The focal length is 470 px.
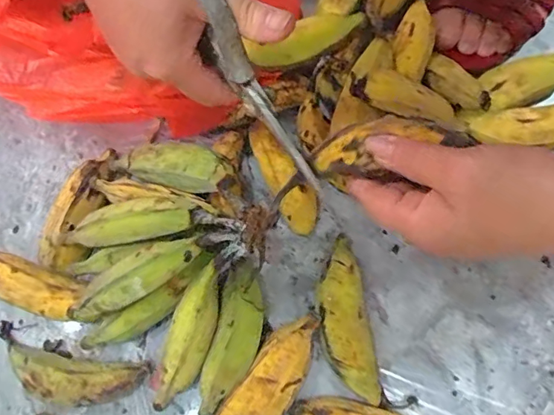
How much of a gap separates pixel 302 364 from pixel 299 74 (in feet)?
0.752

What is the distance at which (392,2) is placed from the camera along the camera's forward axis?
39.9 cm

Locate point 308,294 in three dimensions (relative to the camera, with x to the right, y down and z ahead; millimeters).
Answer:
(25, 68, 375)

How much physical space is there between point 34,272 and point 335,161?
227 mm

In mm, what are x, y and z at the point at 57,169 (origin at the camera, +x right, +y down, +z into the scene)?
(-190, -33, 403)

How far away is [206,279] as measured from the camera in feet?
1.054

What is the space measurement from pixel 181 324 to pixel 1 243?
0.178 meters

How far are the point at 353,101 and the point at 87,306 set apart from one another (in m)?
0.241

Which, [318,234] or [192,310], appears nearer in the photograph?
[192,310]

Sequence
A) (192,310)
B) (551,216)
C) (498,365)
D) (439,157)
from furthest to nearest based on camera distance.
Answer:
(498,365)
(192,310)
(439,157)
(551,216)

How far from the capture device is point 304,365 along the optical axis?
336 millimetres

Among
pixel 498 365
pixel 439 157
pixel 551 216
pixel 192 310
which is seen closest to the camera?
pixel 551 216

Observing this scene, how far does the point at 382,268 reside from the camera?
0.379 m

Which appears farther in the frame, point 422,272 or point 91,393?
point 422,272

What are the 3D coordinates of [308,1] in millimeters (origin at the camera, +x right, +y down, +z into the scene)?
(31, -199, 452)

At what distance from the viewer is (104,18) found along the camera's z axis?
0.251 meters

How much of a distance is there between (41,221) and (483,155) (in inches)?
13.43

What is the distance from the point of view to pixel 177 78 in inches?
10.36

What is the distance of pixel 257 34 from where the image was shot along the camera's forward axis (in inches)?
9.82

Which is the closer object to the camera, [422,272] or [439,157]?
[439,157]

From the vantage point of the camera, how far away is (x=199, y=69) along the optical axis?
268mm

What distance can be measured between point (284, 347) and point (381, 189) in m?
0.135

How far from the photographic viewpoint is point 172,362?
12.80 inches
